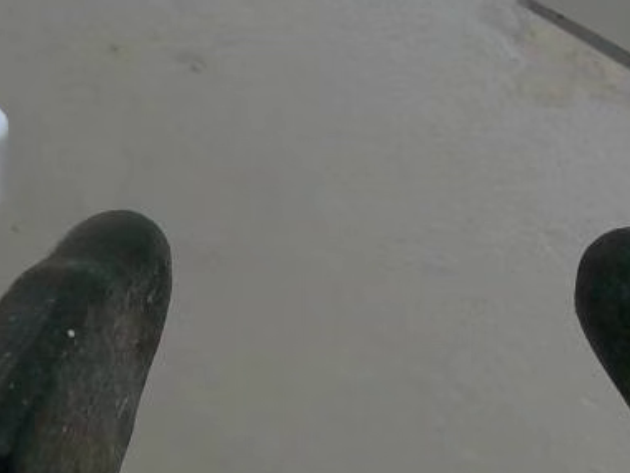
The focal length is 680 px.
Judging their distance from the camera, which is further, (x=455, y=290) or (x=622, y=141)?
(x=455, y=290)

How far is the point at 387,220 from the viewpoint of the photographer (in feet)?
1.678

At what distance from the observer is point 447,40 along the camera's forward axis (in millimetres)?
439

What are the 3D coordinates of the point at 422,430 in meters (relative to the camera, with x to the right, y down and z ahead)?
(0.091, 0.164, 0.579)

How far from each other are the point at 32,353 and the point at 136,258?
0.085ft

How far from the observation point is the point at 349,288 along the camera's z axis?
55.0cm

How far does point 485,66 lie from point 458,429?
0.298 metres

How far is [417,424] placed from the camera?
0.579 metres

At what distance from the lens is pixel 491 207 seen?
475 mm

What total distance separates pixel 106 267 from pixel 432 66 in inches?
15.82

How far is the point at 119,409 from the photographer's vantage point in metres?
0.086

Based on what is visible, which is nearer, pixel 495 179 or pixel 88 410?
pixel 88 410

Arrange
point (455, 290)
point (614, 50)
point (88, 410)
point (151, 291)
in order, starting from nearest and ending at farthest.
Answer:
point (88, 410)
point (151, 291)
point (614, 50)
point (455, 290)

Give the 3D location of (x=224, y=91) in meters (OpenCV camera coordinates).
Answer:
(-0.070, -0.111, 0.521)

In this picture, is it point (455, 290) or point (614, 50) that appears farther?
point (455, 290)

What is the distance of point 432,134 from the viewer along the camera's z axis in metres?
0.470

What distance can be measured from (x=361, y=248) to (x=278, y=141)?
0.105 m

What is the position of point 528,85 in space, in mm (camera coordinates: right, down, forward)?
(139, -98, 431)

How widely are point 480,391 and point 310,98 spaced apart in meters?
0.265

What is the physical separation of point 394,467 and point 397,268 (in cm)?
19.7

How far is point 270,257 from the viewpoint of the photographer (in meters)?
0.567

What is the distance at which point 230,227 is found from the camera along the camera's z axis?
1.871 feet

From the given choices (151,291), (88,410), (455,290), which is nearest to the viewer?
(88,410)
